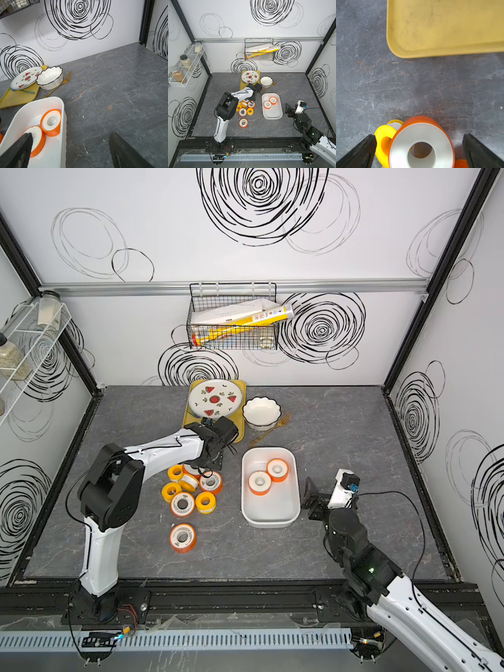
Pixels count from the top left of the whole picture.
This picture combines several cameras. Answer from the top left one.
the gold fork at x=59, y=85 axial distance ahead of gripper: 13.0 inches
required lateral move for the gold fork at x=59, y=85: left
